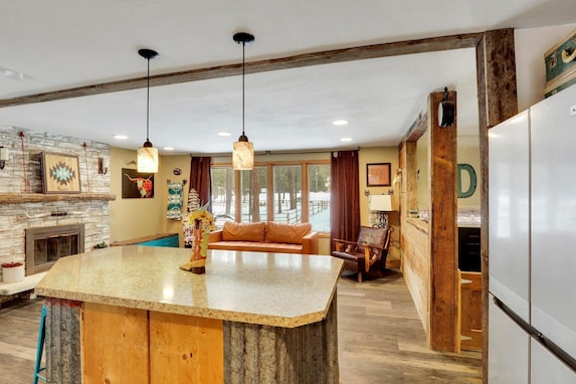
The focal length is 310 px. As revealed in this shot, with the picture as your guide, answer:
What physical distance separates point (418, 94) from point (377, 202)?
2.91 m

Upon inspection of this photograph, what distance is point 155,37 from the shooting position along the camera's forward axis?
1.87m

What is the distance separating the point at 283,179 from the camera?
22.3 feet

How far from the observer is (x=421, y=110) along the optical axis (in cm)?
344

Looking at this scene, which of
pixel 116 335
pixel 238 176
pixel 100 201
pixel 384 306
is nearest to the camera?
pixel 116 335

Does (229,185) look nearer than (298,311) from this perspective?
No

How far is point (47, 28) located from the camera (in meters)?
1.75

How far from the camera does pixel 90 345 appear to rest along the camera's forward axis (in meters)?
1.67

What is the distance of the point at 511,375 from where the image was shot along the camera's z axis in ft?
4.54

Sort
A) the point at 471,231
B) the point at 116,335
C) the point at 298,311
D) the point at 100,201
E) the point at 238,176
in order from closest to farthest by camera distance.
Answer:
the point at 298,311, the point at 116,335, the point at 471,231, the point at 100,201, the point at 238,176

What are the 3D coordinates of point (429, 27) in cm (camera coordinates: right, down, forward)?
(80, -93, 178)

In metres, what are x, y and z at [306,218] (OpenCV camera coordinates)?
(0.39, 0.57, 6.67)

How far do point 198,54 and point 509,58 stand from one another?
1.90 m

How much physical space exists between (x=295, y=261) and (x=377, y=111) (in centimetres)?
212

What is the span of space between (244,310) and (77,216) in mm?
4994

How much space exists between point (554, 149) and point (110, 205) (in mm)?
6397

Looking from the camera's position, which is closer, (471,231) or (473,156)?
(471,231)

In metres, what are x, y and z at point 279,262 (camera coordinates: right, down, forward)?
(-0.06, 0.52, 2.29)

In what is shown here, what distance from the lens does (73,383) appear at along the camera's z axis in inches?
66.7

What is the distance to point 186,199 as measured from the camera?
729 cm

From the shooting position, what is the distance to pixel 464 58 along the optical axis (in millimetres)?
2208

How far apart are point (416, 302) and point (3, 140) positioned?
572 centimetres

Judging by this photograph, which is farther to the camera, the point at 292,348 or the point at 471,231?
the point at 471,231
